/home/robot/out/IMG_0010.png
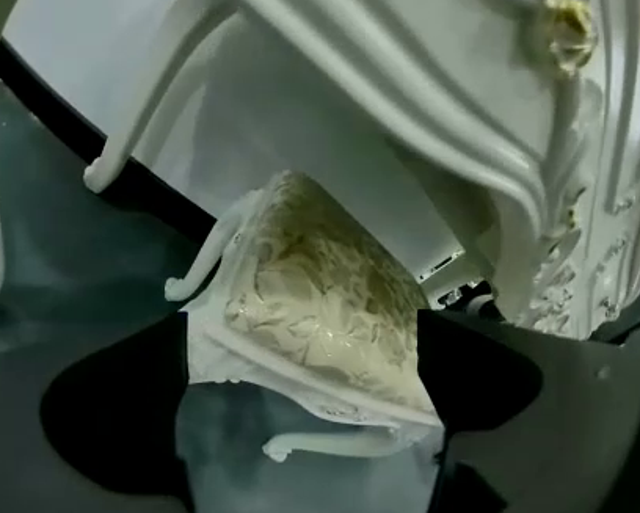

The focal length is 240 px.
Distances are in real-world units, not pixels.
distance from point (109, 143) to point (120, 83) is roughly 12.1 centimetres
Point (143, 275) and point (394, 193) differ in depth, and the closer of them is point (143, 275).
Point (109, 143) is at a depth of 31.9 centimetres.
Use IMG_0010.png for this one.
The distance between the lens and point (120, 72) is 26.8 centimetres.
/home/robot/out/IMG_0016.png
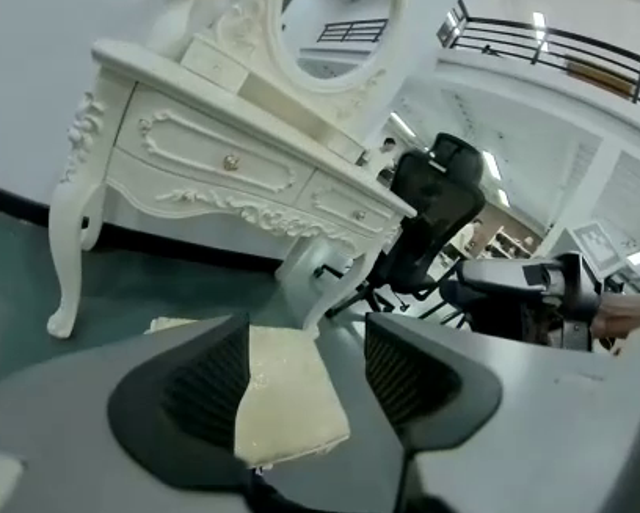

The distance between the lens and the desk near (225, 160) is 37.9 centimetres.
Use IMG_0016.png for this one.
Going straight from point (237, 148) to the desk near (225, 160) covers 3.3 centimetres.
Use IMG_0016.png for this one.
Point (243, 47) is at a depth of 51.3 centimetres.
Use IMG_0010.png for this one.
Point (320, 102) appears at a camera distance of 39.4 centimetres.
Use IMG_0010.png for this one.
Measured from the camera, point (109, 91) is 29.1 centimetres away.
